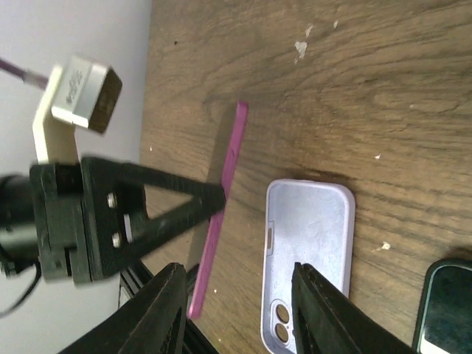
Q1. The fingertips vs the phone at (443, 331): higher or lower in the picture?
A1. higher

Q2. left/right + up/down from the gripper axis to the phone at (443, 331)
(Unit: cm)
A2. right: 10.7, down: 6.4

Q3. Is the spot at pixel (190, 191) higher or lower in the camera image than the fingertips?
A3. higher

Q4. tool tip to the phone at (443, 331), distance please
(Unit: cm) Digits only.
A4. 12.8

